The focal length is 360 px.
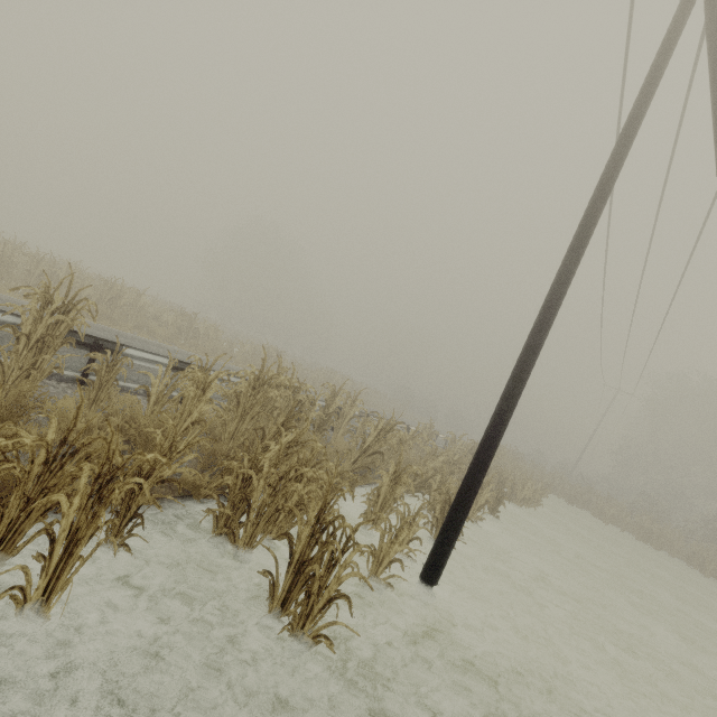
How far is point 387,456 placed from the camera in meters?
10.4

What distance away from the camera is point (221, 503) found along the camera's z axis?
4.34 metres

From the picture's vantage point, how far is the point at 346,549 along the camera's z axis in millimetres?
3643

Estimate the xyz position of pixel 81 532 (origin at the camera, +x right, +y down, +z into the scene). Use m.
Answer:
(-2.11, 1.33, 2.73)

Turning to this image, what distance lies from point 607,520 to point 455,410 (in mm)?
33780

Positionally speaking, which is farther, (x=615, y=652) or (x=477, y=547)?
(x=477, y=547)

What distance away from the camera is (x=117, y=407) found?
537 centimetres

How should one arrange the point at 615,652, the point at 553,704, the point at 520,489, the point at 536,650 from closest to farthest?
the point at 553,704 < the point at 536,650 < the point at 615,652 < the point at 520,489

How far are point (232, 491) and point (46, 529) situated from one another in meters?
2.04

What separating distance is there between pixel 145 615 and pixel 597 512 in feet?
97.7

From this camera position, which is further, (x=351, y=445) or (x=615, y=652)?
(x=351, y=445)

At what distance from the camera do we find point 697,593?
56.6 ft

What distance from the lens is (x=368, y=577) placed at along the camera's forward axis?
4957 millimetres

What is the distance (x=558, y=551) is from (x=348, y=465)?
1062 cm

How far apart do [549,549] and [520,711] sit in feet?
35.1

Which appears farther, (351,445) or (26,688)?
(351,445)

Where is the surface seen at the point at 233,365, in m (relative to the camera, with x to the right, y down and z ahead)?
(-6.22, 0.36, 17.84)

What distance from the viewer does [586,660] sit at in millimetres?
6383

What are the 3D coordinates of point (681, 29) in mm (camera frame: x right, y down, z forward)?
(5180, -5270, 5746)

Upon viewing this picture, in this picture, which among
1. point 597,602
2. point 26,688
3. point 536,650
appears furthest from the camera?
point 597,602

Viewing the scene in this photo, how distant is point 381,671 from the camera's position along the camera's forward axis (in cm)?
397

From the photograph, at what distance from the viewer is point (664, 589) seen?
1503 cm
